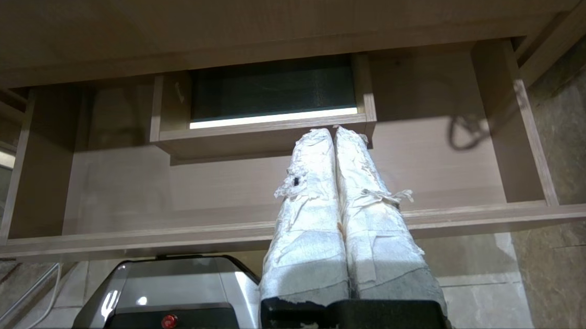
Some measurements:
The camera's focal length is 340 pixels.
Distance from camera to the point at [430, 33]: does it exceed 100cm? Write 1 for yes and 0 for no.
0
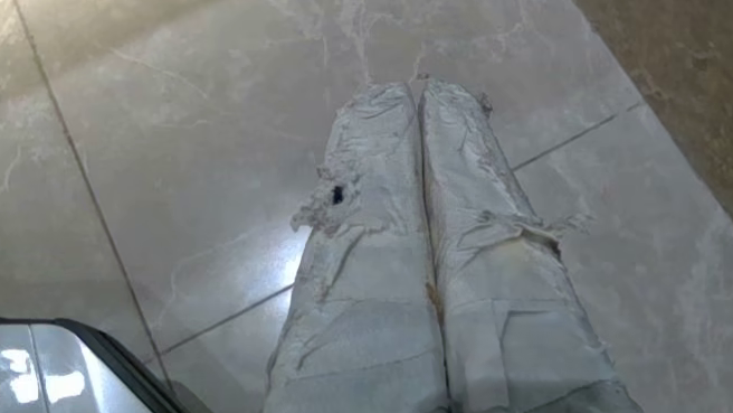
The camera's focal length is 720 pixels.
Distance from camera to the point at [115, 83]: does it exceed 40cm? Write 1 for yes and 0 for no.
1
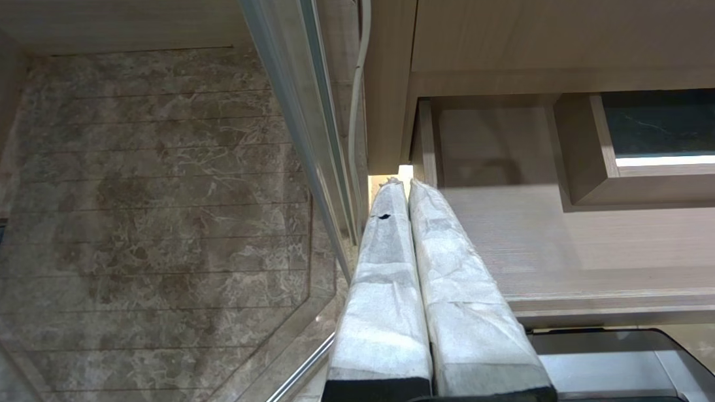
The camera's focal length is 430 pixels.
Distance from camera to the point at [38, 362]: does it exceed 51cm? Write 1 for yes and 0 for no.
0
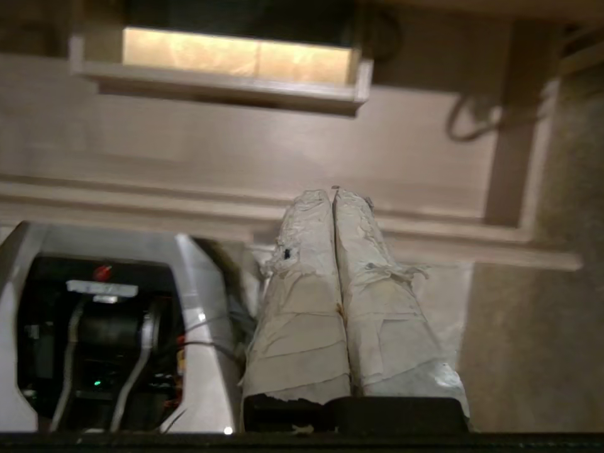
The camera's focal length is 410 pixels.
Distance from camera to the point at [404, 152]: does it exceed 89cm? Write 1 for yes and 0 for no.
0
